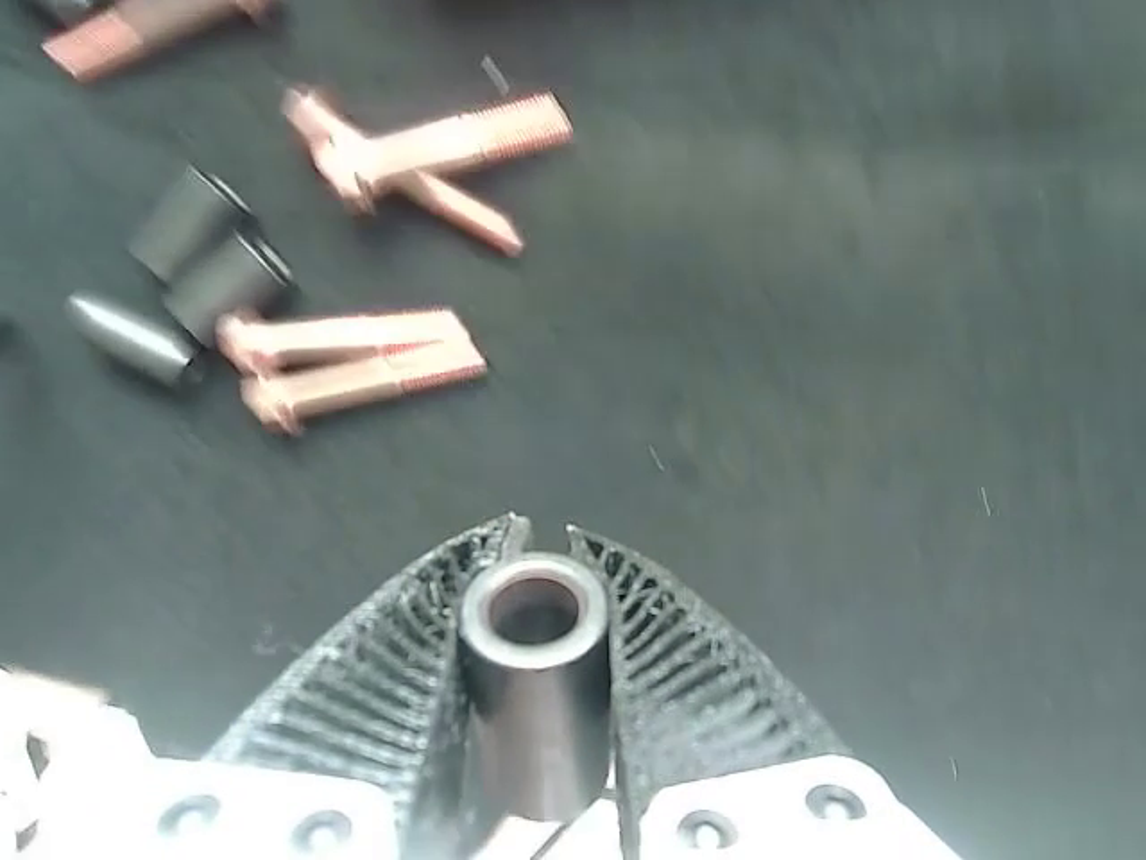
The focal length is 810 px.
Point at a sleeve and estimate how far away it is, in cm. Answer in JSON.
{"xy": [536, 690], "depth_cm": 10.0}
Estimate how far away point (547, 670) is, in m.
0.099
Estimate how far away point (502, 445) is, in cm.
27.5
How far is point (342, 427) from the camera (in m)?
0.279
